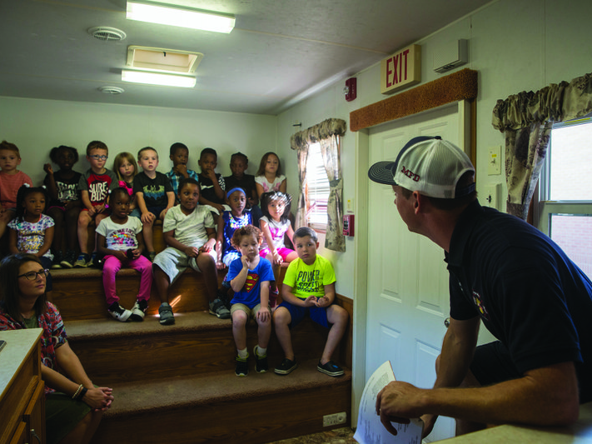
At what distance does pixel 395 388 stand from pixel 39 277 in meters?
1.73

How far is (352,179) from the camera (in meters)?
3.07

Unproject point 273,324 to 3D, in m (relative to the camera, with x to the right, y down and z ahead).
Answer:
(-0.17, 0.77, 3.06)

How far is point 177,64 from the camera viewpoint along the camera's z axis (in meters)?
3.01

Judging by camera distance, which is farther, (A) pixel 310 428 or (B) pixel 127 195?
(B) pixel 127 195

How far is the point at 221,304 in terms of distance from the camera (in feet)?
10.8

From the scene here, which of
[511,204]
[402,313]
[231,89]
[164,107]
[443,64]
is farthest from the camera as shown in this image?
[164,107]

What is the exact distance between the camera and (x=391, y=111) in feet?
8.27

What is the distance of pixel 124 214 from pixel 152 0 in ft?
6.85

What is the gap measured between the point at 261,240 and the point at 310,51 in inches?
57.5

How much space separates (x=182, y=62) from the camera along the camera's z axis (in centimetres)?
299

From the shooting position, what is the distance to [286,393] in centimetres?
270

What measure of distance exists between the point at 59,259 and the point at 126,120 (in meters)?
1.63

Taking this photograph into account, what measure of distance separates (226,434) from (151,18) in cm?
244

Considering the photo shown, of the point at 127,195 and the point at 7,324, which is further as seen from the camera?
the point at 127,195

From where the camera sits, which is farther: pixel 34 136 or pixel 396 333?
pixel 34 136

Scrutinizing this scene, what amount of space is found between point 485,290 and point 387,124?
2.00m

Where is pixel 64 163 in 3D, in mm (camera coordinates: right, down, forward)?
(-2274, -573, 4082)

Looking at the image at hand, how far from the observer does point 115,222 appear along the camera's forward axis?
3.62m

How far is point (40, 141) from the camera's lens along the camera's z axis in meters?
4.15

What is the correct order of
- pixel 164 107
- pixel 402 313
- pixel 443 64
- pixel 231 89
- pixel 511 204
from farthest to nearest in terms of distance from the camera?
pixel 164 107
pixel 231 89
pixel 402 313
pixel 443 64
pixel 511 204

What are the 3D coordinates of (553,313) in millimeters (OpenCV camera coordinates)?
(479, 170, 745)

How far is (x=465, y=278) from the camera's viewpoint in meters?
1.02
